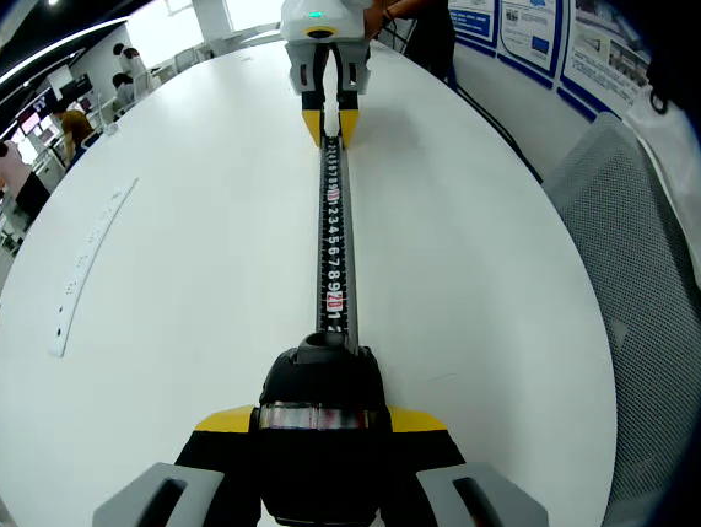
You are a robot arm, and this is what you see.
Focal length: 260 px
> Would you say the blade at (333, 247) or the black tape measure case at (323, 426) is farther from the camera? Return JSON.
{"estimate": "blade"}
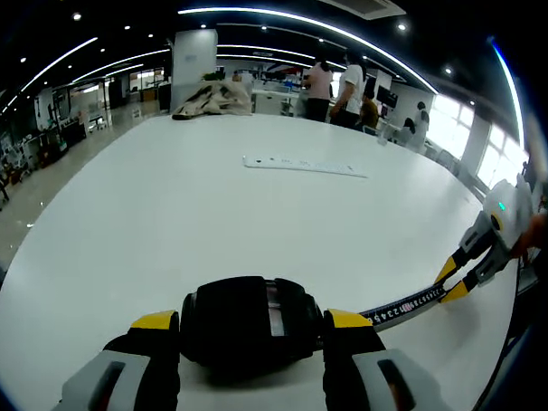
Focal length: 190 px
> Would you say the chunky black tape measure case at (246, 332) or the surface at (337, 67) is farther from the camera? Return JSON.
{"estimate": "surface at (337, 67)"}
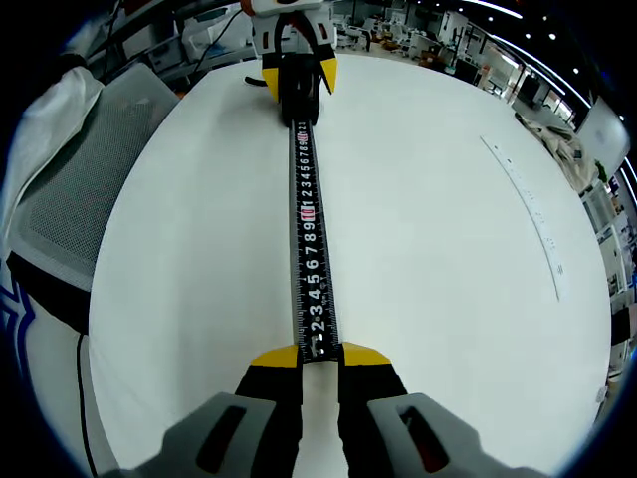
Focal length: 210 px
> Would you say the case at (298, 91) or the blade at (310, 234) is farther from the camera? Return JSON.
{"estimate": "case"}
